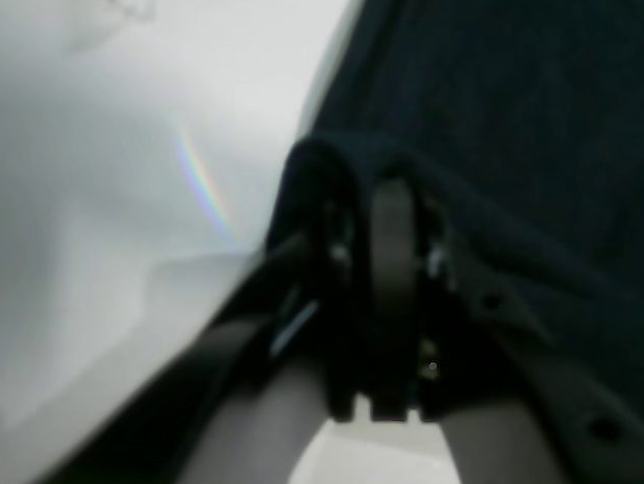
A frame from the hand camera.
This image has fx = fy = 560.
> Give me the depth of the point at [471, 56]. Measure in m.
Roughly 0.198 m from the viewpoint.
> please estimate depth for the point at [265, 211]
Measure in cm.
The camera is 19.5 cm from the point at [265, 211].
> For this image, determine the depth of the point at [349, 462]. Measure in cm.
Around 18.5 cm.
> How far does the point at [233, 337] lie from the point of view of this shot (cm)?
7.8 cm, roughly.
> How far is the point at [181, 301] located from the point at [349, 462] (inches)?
The distance is about 3.0 in.
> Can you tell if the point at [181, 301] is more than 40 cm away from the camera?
no
